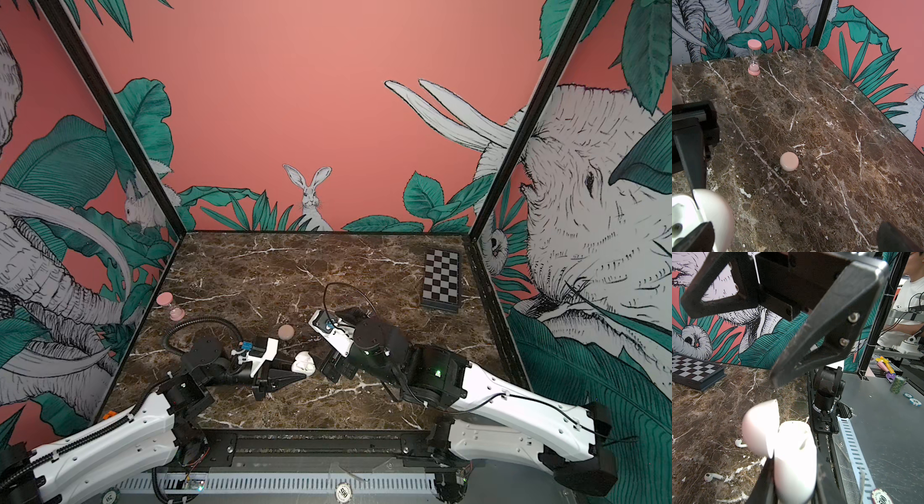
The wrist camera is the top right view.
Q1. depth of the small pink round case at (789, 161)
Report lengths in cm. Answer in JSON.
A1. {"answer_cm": 42.1}

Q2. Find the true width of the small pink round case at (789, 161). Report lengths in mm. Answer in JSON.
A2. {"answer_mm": 49}

